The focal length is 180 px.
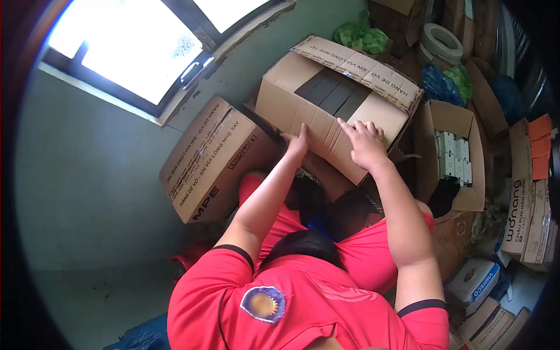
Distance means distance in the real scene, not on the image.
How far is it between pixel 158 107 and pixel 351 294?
0.877 m

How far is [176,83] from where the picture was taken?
1.760 feet

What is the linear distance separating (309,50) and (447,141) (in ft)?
2.342

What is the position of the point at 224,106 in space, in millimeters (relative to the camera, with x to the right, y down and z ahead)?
(-249, -278, 614)

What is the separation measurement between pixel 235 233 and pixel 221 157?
0.327 metres

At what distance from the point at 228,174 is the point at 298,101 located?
34.4 cm

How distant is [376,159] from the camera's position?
363mm

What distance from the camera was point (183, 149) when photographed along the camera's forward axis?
0.657 m

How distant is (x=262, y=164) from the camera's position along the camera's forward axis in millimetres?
684

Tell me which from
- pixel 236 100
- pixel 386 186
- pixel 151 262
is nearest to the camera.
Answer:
pixel 386 186

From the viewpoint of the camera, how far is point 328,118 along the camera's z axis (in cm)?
48.3

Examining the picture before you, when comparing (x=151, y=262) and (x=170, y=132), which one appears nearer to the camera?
(x=170, y=132)

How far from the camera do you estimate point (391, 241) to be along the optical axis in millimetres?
326

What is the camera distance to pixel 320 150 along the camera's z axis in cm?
56.4

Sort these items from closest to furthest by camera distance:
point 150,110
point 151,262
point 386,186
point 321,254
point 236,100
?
point 386,186, point 321,254, point 150,110, point 236,100, point 151,262

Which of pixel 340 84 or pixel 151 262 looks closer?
pixel 340 84

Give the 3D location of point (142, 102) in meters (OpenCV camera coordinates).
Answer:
(-0.577, -0.300, 0.473)

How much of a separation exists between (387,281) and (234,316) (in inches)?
15.70

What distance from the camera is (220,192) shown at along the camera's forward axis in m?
0.638

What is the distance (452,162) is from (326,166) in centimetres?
61.4

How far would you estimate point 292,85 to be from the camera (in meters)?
0.533

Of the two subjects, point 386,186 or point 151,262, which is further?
point 151,262

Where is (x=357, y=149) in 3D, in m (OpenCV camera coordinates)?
(0.163, -0.073, 0.405)
